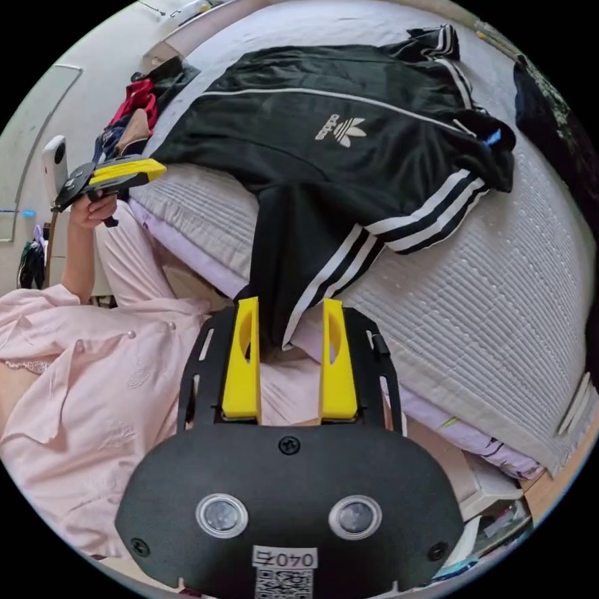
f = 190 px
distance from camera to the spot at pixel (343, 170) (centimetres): 18.8
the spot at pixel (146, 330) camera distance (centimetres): 26.8
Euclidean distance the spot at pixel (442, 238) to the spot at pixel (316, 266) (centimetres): 14.3
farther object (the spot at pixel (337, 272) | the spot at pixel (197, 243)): spot at pixel (197, 243)
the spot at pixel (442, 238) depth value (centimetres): 16.1
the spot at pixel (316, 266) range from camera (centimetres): 19.8
